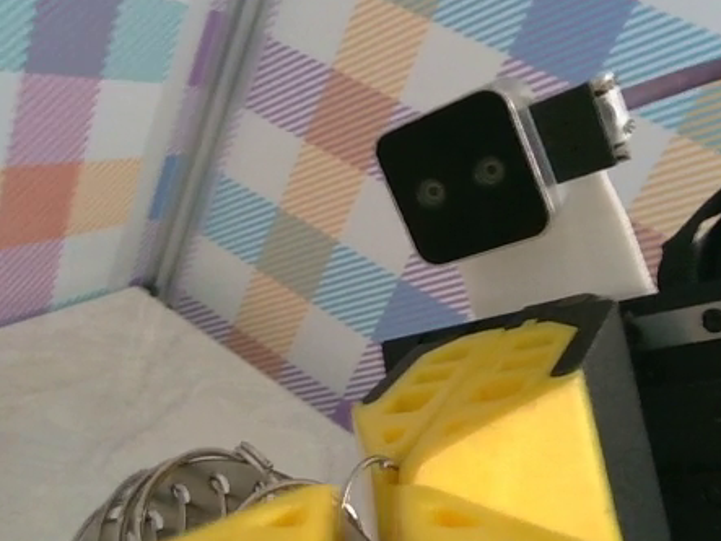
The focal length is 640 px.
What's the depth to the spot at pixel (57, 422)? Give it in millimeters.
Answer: 558 millimeters, roughly.
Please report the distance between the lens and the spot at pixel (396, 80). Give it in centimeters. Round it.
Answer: Looks like 69 centimeters.
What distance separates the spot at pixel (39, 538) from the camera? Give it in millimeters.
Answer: Maybe 457 millimeters.
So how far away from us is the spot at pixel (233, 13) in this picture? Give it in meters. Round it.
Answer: Approximately 0.72 meters.
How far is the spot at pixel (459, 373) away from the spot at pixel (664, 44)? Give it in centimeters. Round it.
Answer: My estimate is 57 centimeters.
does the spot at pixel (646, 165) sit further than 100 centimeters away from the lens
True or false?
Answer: False
